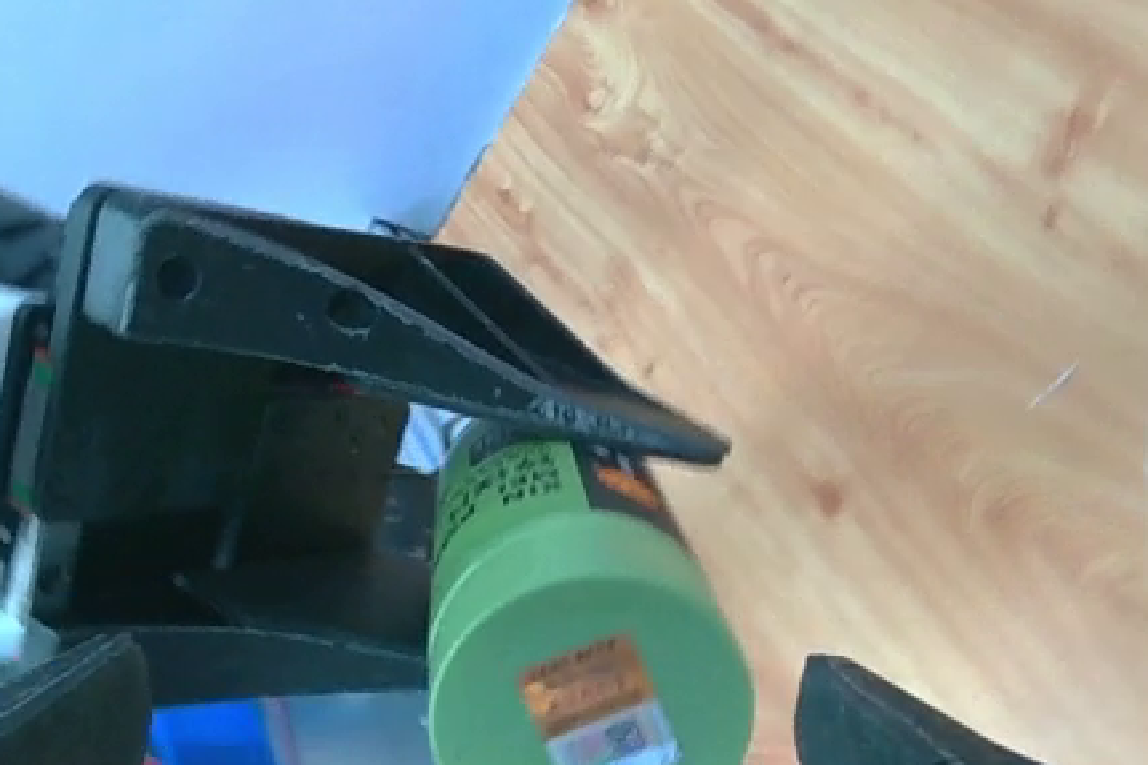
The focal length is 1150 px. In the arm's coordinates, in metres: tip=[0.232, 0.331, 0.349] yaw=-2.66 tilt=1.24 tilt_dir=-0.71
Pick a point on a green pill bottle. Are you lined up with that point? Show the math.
Green pill bottle: pixel (592, 678)
Going straight down, the gripper lands at: (618, 674)
Offset right in the image ~ -0.004 m
Offset up in the image ~ 0.000 m
Image right, in the arm's axes = (cos(yaw), sin(yaw)) = (cos(-2.66), sin(-2.66)) = (-0.886, -0.463)
Image up, in the arm's axes = (-sin(yaw), cos(yaw)) = (0.463, -0.886)
Move = offset right * image right + offset up * image up = -0.004 * (-0.886, -0.463) + 0.000 * (0.463, -0.886) = (0.004, 0.002) m
Target = tip + move = (0.232, 0.331) + (0.004, 0.002) = (0.236, 0.333) m
Distance to move = sqrt(0.004**2 + 0.002**2) = 0.004 m
Lined up (within 0.02 m)? 0.004 < 0.02, so yes
